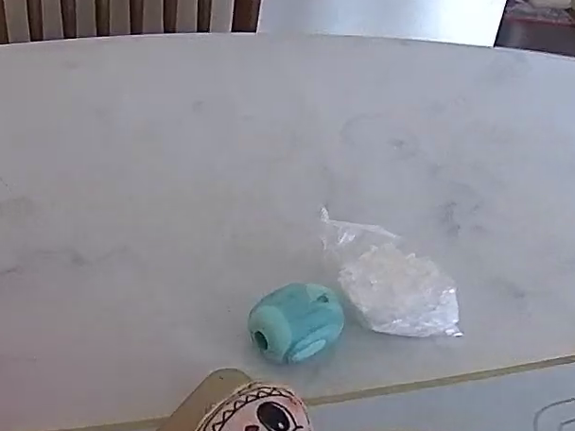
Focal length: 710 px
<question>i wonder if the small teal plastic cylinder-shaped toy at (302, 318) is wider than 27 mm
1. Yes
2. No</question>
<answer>1</answer>
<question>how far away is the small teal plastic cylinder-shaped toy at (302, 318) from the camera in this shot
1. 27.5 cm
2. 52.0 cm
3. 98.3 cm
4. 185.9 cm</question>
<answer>1</answer>
